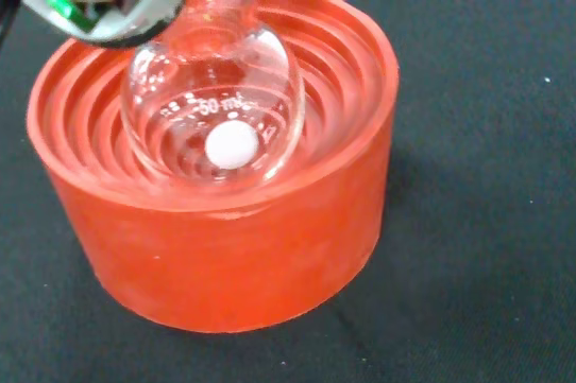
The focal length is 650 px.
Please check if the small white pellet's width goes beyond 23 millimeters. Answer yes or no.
no

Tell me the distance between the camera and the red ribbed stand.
145 millimeters

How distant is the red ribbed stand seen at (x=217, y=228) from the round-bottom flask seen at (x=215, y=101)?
33 millimeters

